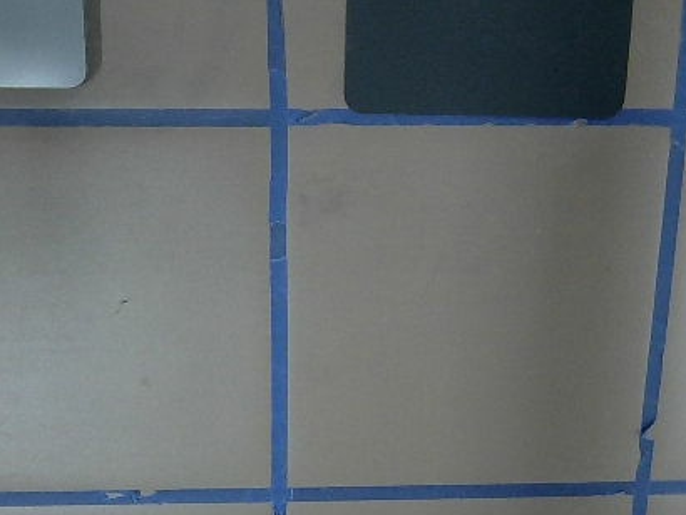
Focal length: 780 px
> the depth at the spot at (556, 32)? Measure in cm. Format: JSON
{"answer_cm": 44.9}
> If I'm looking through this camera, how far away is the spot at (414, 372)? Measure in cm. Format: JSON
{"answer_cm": 48.9}
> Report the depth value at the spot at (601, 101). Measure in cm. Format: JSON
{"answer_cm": 46.0}
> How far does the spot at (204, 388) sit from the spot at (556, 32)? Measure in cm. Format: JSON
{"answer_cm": 29.8}
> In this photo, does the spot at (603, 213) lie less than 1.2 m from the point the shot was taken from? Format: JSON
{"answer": true}
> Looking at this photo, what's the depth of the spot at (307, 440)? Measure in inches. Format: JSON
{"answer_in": 19.4}
